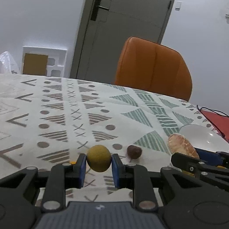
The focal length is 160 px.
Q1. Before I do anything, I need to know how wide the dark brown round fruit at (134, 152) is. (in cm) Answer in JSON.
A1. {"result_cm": 2.6}

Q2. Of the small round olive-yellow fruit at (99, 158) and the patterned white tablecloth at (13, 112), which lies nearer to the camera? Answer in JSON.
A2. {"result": "small round olive-yellow fruit"}

